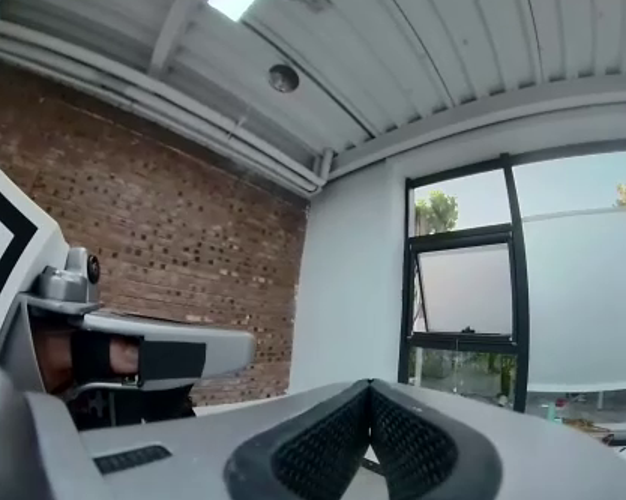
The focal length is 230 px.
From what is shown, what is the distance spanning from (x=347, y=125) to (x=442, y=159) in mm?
907

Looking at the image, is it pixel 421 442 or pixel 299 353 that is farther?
pixel 299 353

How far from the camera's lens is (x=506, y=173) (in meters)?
1.31

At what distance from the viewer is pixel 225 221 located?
2039 millimetres

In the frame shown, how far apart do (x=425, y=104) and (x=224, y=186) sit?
1.84m

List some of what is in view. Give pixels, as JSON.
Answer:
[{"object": "pale screen", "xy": [622, 302]}]

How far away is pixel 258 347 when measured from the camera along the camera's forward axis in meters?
2.04

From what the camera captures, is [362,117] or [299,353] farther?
[299,353]

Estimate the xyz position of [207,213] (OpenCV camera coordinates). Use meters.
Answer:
(-0.894, -0.306, 1.940)

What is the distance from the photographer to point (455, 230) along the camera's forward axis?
154.8 centimetres

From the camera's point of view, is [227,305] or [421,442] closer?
[421,442]

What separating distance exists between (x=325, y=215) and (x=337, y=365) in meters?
1.49

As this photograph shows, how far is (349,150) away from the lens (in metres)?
2.24

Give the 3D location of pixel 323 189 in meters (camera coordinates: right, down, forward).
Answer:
(0.106, -0.684, 2.587)

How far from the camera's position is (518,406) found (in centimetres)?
83.5

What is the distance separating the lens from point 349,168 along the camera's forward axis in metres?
2.25

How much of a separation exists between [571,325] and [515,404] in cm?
63.6

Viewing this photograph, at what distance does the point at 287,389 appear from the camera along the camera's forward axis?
6.968ft
